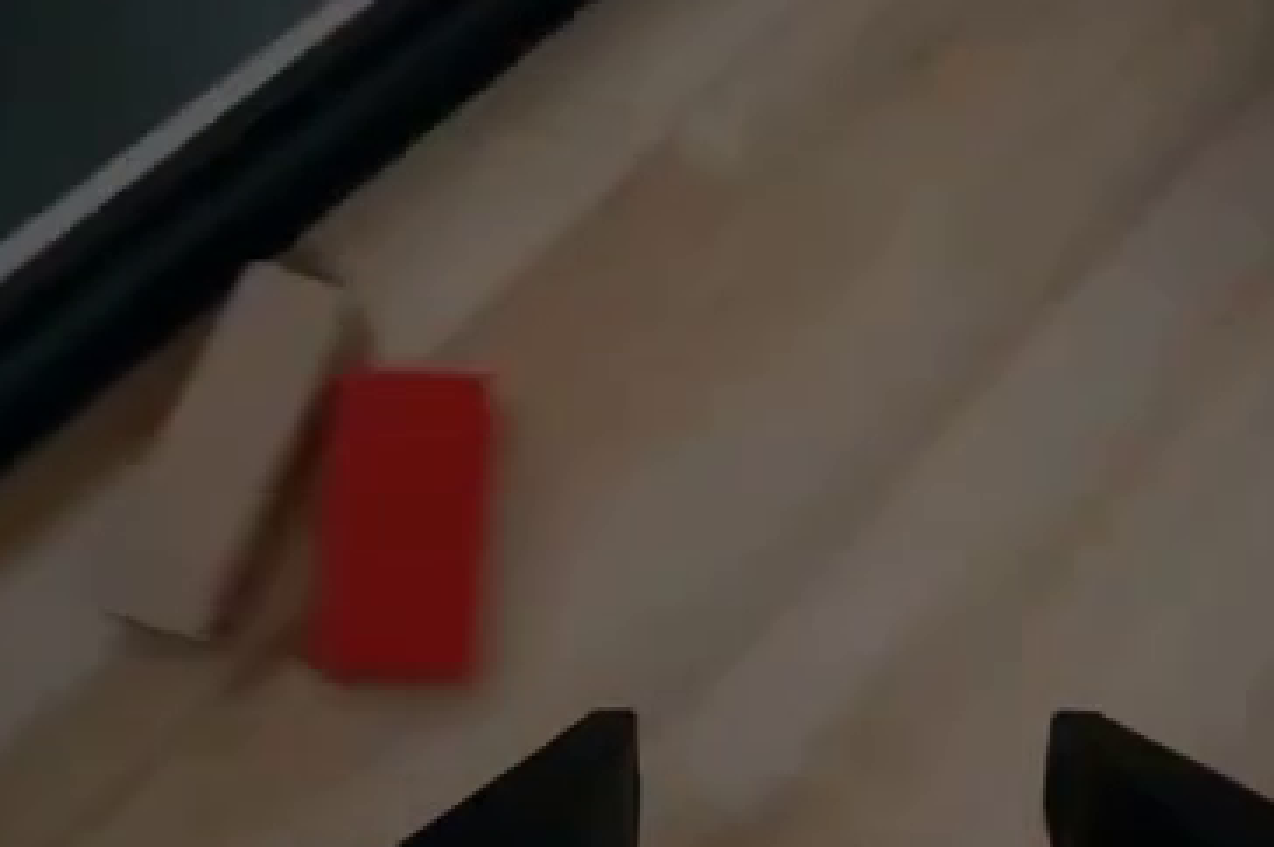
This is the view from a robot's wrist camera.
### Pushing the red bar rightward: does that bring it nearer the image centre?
yes

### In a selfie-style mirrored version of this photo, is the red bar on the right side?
yes

